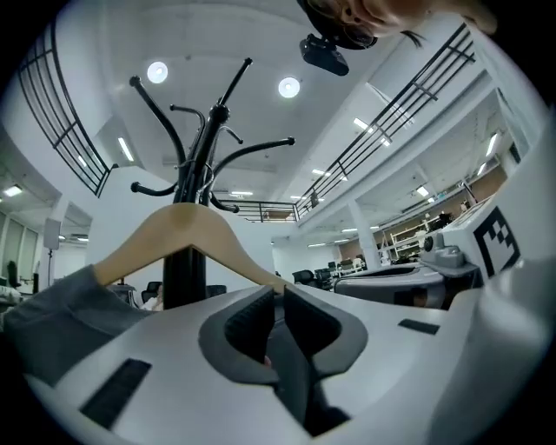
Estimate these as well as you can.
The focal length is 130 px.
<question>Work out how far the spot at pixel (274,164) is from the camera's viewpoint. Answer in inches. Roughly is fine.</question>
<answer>Its depth is about 225 inches.</answer>
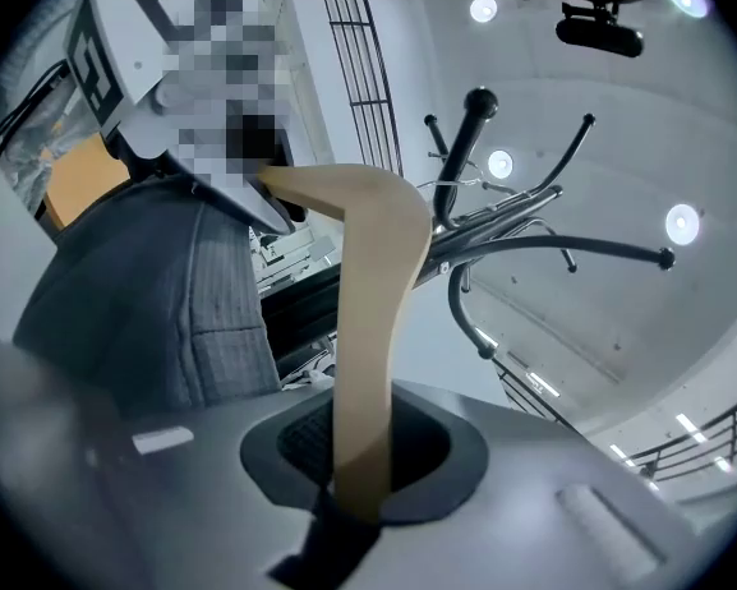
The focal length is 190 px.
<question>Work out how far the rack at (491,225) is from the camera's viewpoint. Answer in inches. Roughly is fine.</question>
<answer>Its depth is about 7 inches.</answer>
